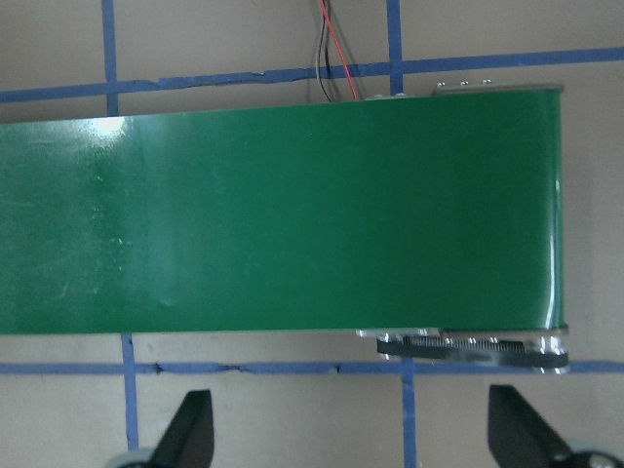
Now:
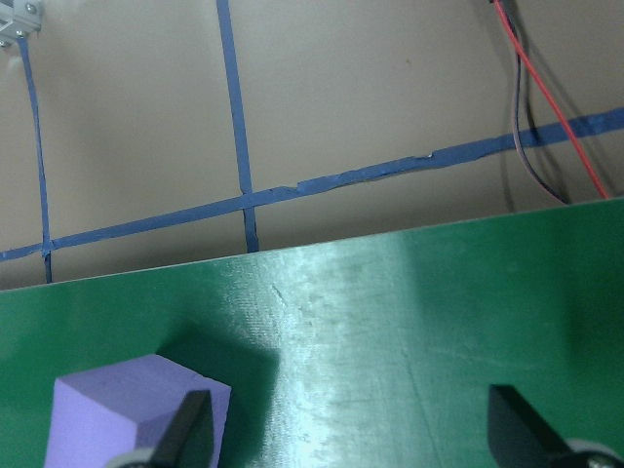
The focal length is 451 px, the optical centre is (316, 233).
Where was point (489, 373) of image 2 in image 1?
[286, 195]
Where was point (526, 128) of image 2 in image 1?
[324, 65]
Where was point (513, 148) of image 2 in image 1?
[315, 77]
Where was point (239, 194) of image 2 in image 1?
[104, 81]
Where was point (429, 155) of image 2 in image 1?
[262, 73]
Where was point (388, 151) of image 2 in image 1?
[233, 65]
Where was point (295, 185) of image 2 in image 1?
[156, 80]
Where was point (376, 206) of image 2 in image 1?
[221, 104]
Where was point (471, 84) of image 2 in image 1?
[294, 29]
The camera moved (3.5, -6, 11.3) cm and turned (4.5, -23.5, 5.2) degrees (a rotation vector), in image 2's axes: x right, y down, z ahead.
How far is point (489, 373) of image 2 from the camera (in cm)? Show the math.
In image 1: (286, 195)
Lens distortion: small
Without the rotation = (286, 195) rotated by (-4.5, 23.5, -5.2) degrees = (475, 224)
Parallax in y = 224 - 373 = -149 px
Pixels from centre = 224 - 233 = -9 px
Depth = (focal length * move down - pixels from centre * move ahead) / parallax = (451 * (-6) - (-9) * 11.3) / (-149) = (-2706 - (-101.7)) / (-149) = -2604.3 / (-149) = 17.5 cm
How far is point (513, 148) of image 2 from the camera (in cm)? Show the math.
In image 1: (315, 77)
Lens distortion: small
Without the rotation = (315, 77) rotated by (-4.5, 23.5, -5.2) degrees = (494, 97)
Parallax in y = 97 - 148 = -51 px
Pixels from centre = 97 - 233 = -136 px
Depth = (focal length * move down - pixels from centre * move ahead) / parallax = (451 * (-6) - (-136) * 11.3) / (-51) = (-2706 - (-1536.8)) / (-51) = -1169.2 / (-51) = 22.9 cm
